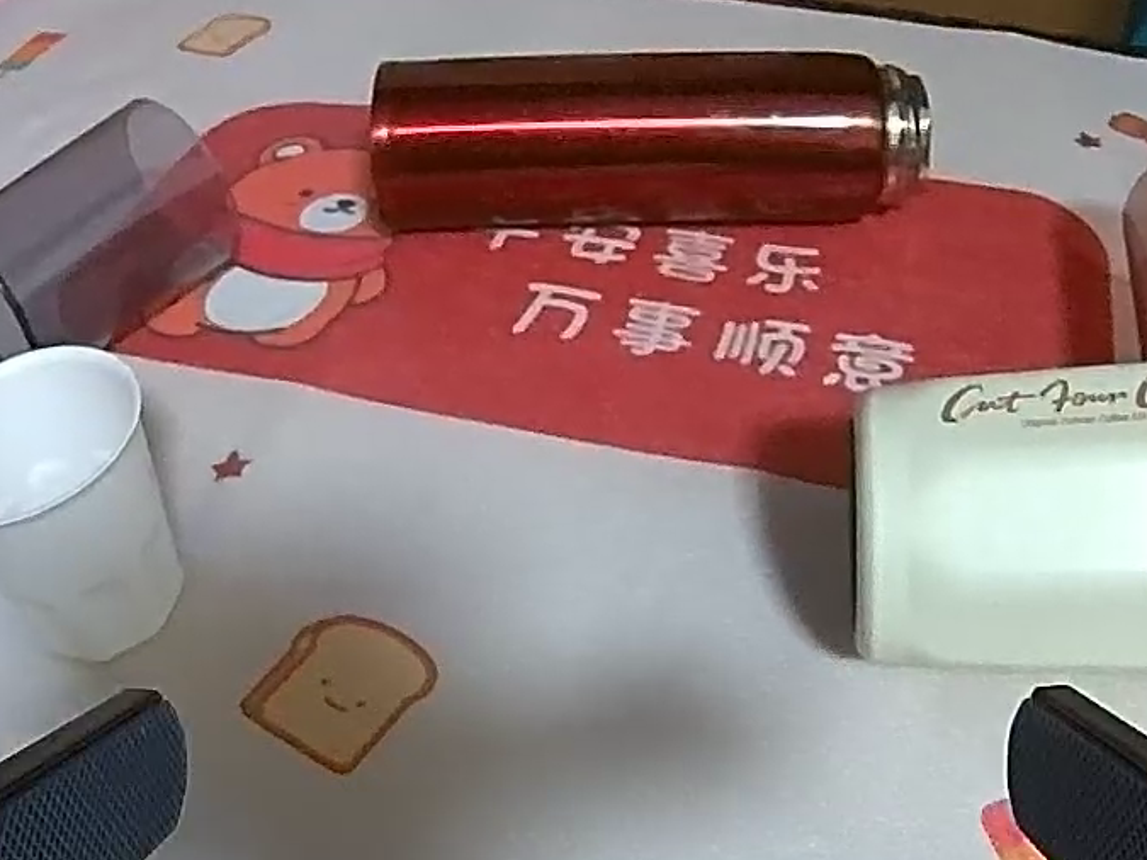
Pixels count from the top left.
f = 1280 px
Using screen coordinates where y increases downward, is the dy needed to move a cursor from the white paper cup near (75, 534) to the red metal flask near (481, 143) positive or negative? negative
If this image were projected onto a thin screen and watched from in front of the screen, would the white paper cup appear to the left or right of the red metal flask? left
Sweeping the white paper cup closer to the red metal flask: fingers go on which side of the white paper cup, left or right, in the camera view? left
